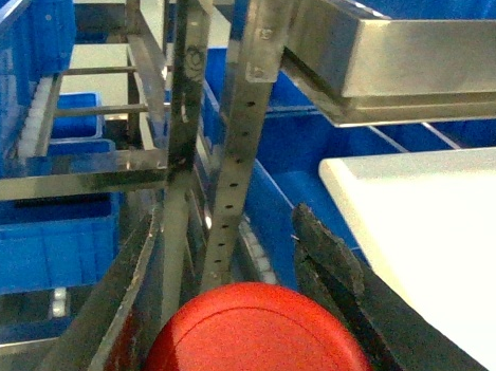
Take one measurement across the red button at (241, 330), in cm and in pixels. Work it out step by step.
Physical size ≈ 3.1 cm
Endpoints: (162, 330), (348, 330)
Apparent size = 348 − 162 = 186 px
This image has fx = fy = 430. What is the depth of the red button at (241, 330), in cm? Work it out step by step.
Depth = focal length × physical size / apparent size = 430 × 3.1 / 186 = 7.2 cm
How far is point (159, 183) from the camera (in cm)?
62.7
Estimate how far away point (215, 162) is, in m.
0.57
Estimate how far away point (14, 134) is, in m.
0.60
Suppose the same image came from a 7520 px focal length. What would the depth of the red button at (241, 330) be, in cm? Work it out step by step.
Depth = focal length × physical size / apparent size = 7520 × 3.1 / 186 = 125.3 cm
